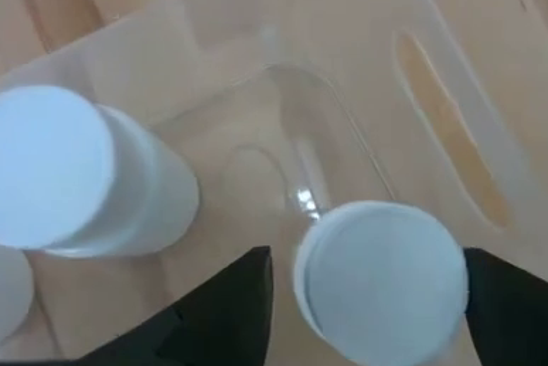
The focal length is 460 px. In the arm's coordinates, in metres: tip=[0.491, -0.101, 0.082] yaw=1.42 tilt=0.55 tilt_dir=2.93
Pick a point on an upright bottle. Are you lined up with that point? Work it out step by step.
Upright bottle: at (380, 281)
Going straight down, the gripper lands at: (369, 268)
Offset right in the picture ≈ 0.000 m
Offset up in the picture ≈ -0.003 m
Picture right, in the arm's axes = (cos(yaw), sin(yaw)) = (cos(1.42), sin(1.42)) = (0.150, 0.989)
Picture up, in the arm's axes = (-sin(yaw), cos(yaw)) = (-0.989, 0.150)
Move = offset right × picture right + offset up × picture up = 0.000 × (0.150, 0.989) + (-0.003) × (-0.989, 0.150) = (0.003, 0.000) m
Goal = tip + move = (0.491, -0.101) + (0.003, 0.000) = (0.494, -0.101) m
Length of the move = √(0.003² + 0.000²) = 0.003 m
Lined up (within 0.02 m)? 0.003 < 0.02, so yes
